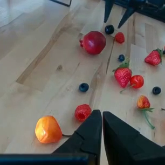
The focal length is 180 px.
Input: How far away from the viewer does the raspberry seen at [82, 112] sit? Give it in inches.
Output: Approx. 9.8 inches
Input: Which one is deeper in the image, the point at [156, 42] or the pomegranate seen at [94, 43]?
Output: The point at [156, 42]
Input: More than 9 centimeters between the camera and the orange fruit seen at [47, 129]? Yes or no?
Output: Yes
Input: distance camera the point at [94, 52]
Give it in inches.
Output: Approx. 14.8 inches
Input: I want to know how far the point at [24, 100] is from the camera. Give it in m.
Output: Approx. 0.260 meters
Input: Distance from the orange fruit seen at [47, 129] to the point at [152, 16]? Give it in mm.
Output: Approx. 667 millimeters
